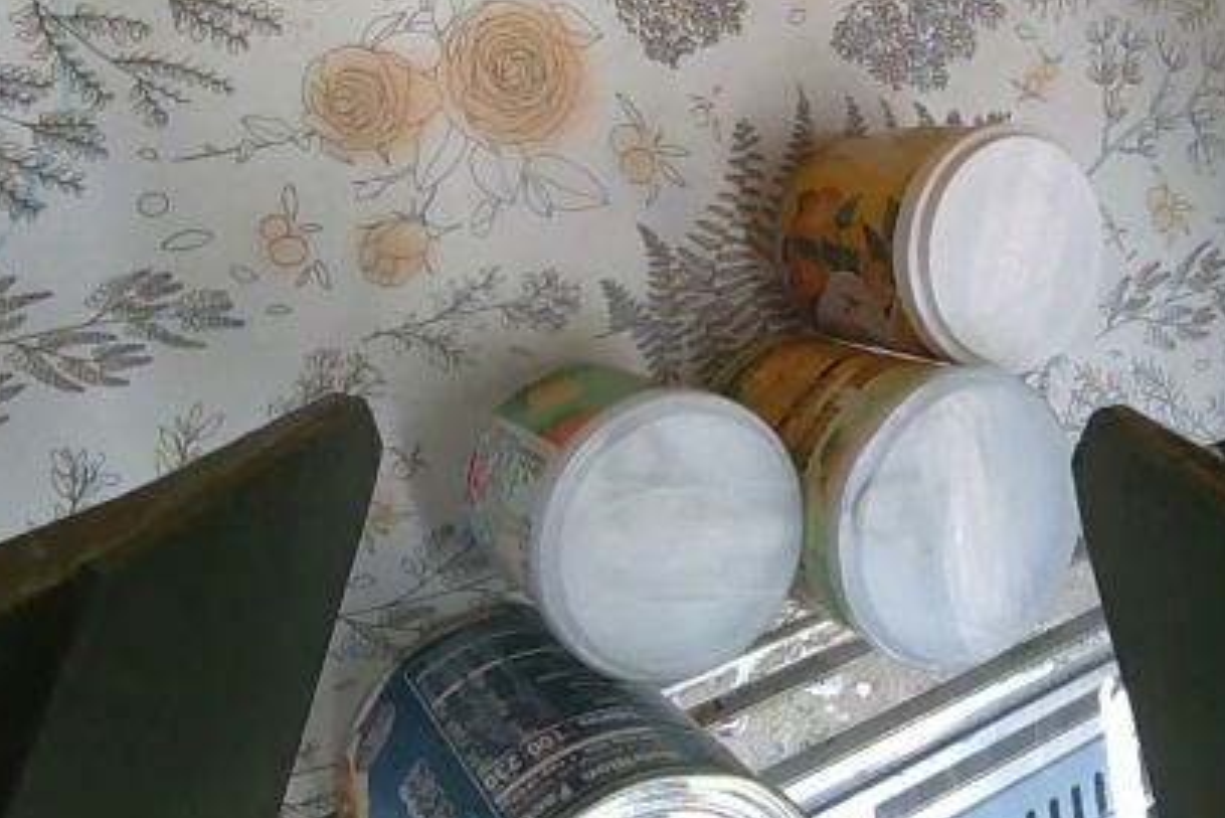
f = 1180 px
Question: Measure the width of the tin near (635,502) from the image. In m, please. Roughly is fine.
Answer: My estimate is 0.09 meters.

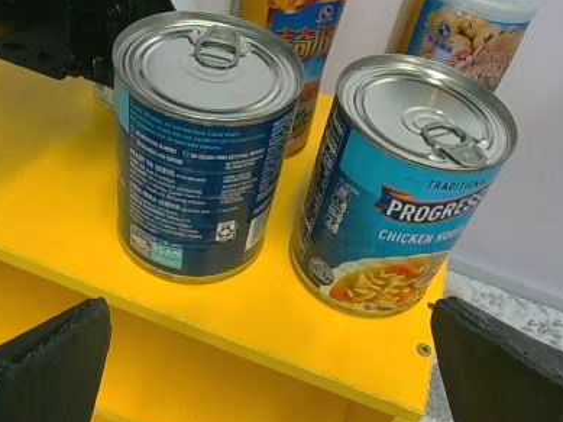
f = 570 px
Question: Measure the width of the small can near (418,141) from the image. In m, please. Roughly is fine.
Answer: My estimate is 0.08 meters.

